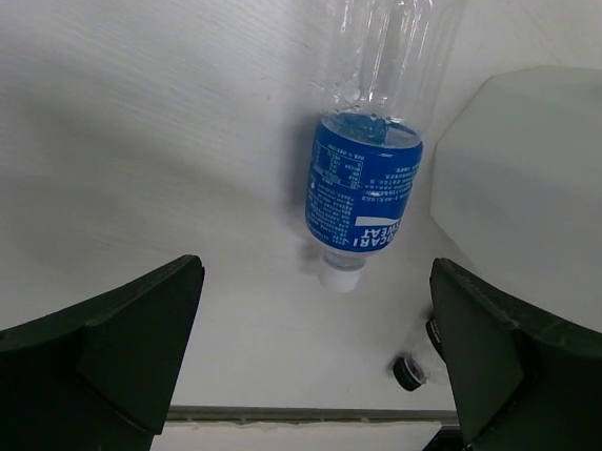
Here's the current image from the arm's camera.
The blue-labelled bottle lies to the gripper's right.
For the fingertips to be even with the blue-labelled bottle, the arm must advance 17.4 cm.
